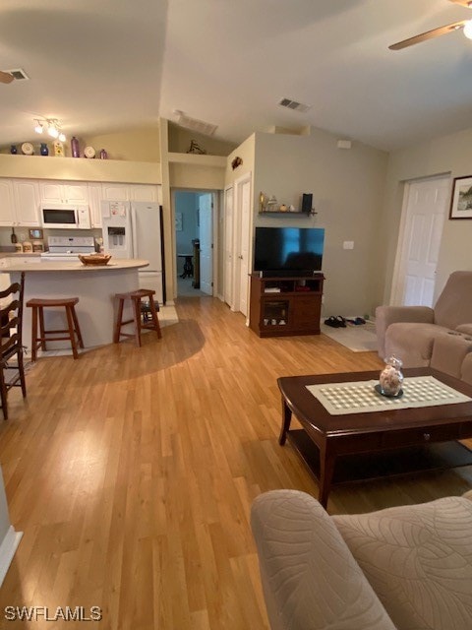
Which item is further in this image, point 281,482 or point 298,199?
point 298,199

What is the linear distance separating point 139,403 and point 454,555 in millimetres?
2243

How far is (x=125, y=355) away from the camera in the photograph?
3723 mm

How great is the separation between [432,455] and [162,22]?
3.90 m

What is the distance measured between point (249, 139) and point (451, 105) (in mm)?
2441

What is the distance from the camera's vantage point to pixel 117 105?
15.7 ft

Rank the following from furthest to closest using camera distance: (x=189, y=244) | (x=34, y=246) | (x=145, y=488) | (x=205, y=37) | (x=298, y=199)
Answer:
(x=189, y=244) > (x=34, y=246) > (x=298, y=199) > (x=205, y=37) > (x=145, y=488)

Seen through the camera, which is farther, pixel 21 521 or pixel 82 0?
pixel 82 0

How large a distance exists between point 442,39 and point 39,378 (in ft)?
14.3

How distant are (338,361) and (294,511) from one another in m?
2.92

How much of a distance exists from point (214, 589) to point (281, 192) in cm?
450

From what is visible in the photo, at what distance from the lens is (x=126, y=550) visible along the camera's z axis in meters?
1.46

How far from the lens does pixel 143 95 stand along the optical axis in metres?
4.58

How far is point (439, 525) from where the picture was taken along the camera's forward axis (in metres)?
1.07

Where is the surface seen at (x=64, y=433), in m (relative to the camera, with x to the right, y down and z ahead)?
(-1.16, 0.80, 2.29)

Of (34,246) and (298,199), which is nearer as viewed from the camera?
(298,199)

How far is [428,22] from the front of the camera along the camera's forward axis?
250 cm

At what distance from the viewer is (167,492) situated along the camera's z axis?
1801 millimetres

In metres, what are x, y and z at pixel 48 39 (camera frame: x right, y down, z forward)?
(-1.67, -2.45, 3.02)

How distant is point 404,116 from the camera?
3.97m

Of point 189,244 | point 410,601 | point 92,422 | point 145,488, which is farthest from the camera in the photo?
point 189,244

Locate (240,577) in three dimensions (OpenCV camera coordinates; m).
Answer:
(0.02, 1.05, 1.36)

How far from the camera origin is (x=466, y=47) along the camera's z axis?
8.72ft
